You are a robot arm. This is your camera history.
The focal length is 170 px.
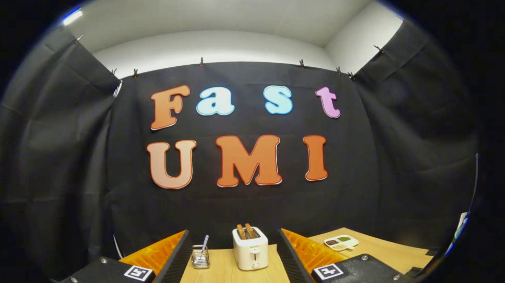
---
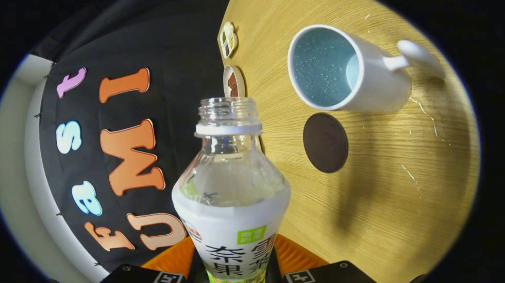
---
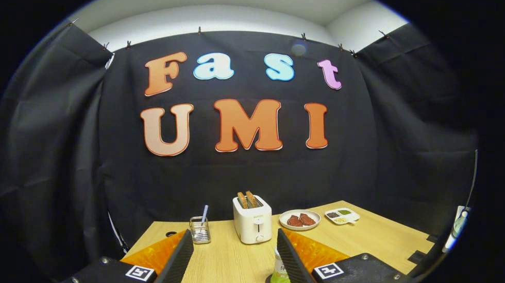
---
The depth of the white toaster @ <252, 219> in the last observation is 50.0 cm.
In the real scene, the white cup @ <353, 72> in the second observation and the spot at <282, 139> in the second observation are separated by 24.4 cm, point to point.
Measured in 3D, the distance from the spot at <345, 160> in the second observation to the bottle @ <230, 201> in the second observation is 21.7 cm.
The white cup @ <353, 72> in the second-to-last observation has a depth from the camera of 15.6 cm.
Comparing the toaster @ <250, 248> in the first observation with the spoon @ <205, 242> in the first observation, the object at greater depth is the spoon.
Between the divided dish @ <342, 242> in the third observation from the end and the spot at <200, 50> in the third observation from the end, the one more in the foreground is the divided dish @ <342, 242> in the third observation from the end.
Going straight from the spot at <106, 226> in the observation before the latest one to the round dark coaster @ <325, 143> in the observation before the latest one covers 109.9 cm.
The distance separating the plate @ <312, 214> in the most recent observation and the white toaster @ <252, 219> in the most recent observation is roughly 34.8 cm.
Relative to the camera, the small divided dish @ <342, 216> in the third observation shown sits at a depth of 63.4 cm.
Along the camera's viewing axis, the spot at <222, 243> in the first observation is 70.5 cm out.
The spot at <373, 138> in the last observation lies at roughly 107.5 cm from the camera.
